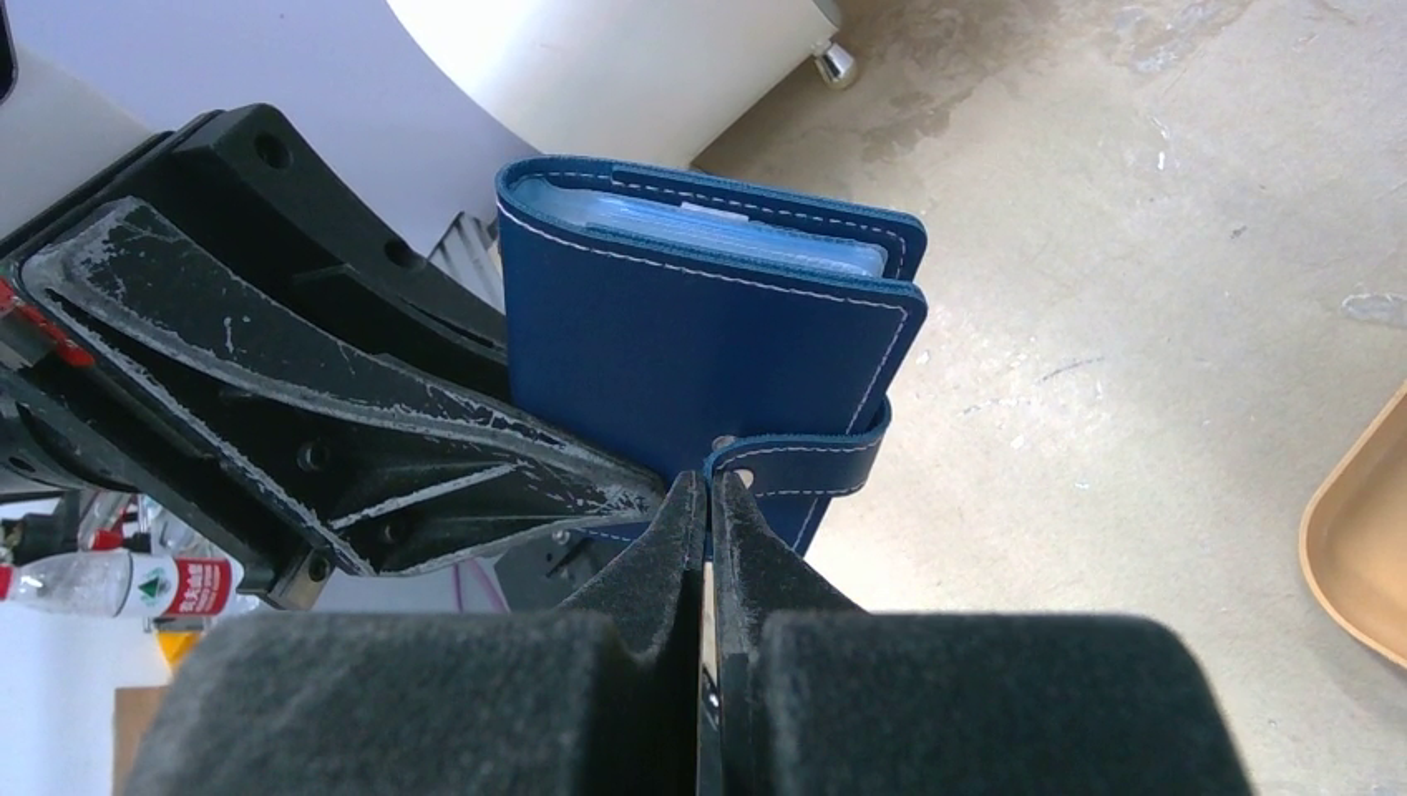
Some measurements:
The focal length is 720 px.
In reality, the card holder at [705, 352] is 7.4 cm wide.
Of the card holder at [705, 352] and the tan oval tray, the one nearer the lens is the card holder.
